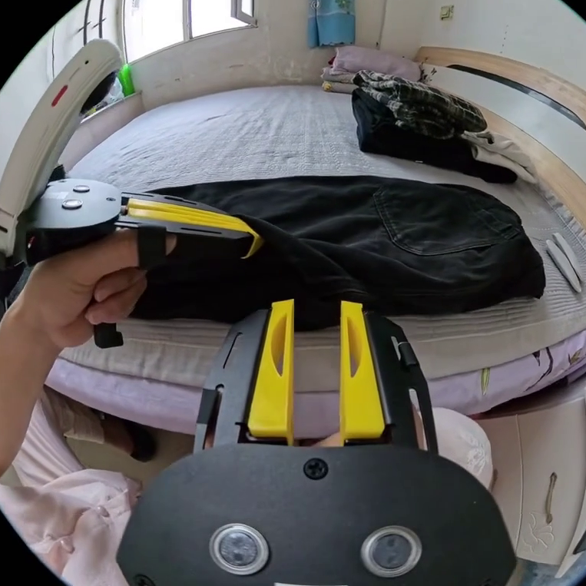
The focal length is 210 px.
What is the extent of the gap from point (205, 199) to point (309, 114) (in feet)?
2.579

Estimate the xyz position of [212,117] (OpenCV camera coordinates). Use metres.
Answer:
(-0.434, -0.879, 0.844)

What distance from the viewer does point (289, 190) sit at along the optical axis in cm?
33.3

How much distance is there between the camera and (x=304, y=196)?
318 millimetres

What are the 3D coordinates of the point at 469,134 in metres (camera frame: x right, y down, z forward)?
(0.571, -0.550, 0.439)

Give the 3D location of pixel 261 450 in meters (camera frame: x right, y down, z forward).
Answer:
(-0.010, 0.042, 0.049)

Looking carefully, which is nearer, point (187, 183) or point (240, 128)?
point (187, 183)

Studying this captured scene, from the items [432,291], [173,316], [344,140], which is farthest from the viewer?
[344,140]

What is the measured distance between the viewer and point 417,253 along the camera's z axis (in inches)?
9.17

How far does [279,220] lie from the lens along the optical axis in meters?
0.294

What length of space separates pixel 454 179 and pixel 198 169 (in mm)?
711

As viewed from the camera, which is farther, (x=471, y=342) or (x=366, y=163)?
(x=366, y=163)

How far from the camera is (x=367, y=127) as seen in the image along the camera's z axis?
0.486 m

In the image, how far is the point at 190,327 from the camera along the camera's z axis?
0.832 ft

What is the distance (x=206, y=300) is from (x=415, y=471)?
0.241 m

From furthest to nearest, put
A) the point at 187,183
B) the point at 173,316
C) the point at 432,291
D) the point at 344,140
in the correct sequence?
the point at 344,140 > the point at 187,183 > the point at 173,316 > the point at 432,291

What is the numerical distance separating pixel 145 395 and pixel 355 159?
0.642 metres

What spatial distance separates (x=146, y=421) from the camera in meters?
0.211

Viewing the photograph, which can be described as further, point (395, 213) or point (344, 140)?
point (344, 140)

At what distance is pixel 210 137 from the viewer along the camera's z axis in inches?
25.17

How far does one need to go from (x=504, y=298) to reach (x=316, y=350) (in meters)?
0.286

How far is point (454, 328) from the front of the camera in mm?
225

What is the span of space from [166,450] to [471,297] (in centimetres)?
95.4
